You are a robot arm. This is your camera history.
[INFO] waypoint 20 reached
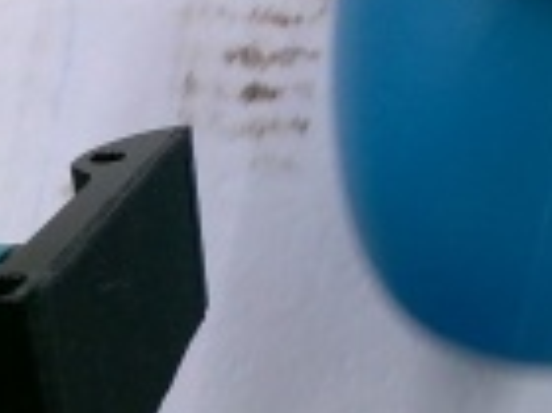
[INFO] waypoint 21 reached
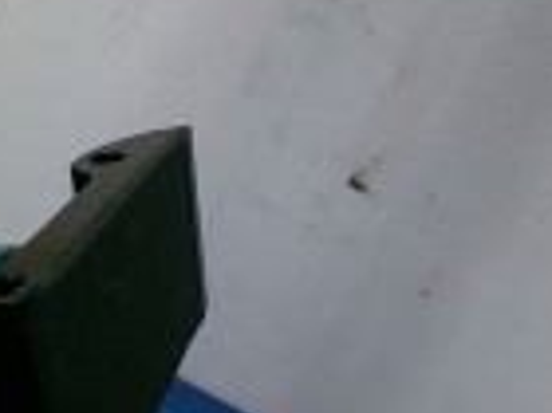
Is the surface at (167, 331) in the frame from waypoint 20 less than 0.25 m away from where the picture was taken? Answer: yes
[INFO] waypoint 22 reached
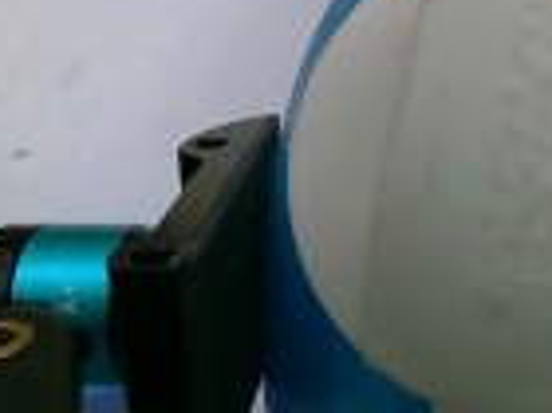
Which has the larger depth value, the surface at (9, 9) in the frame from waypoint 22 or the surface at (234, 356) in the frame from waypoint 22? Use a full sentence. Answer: The surface at (9, 9) in the frame from waypoint 22 is further.
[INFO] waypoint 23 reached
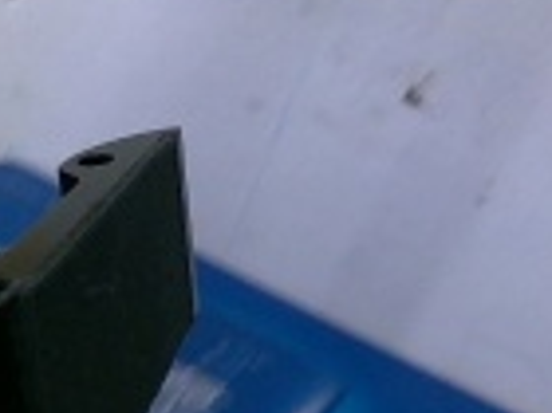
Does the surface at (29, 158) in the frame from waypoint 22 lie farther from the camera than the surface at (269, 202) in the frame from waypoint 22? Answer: yes
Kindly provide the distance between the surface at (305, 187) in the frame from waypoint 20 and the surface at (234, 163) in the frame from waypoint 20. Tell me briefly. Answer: It's about 0.022 m.
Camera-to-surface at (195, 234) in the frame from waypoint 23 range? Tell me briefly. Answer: Roughly 0.326 m.
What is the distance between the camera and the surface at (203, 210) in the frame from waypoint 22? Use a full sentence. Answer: The surface at (203, 210) in the frame from waypoint 22 sits about 0.086 m away.
